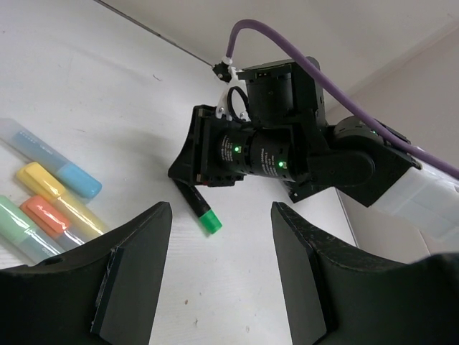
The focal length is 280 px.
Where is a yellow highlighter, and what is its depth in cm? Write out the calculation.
Location: (32, 175)
Edges: (56, 208), (69, 193)
Size in the image = √((69 − 56)² + (208 − 193)²) = 20 px
True size ≈ 2.0 cm
Distance = focal length × true size / size in the image = 280 × 2.0 / 20 = 28.0 cm
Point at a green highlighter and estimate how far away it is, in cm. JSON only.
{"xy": [18, 228], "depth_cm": 25.1}
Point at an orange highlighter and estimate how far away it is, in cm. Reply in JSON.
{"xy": [45, 215], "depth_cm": 26.9}
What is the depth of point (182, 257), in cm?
37.2
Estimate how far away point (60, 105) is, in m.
0.349
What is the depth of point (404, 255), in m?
0.734
